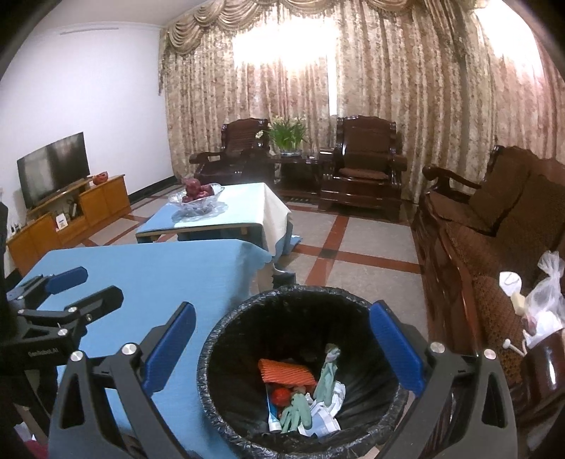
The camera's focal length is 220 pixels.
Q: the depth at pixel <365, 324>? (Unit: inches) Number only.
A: 14.7
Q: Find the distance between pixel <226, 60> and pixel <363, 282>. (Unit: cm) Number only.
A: 348.2
